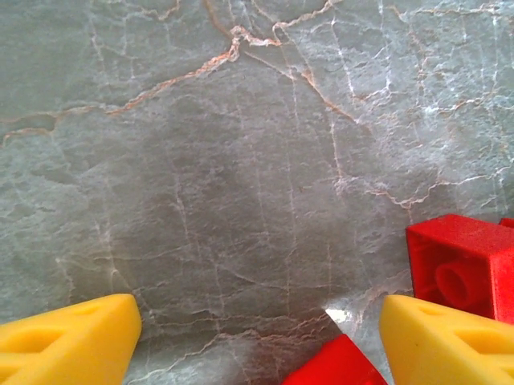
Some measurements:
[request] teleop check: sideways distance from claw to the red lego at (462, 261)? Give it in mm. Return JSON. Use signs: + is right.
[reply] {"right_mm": 58}
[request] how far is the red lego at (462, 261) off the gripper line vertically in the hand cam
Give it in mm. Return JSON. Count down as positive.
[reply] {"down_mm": -16}
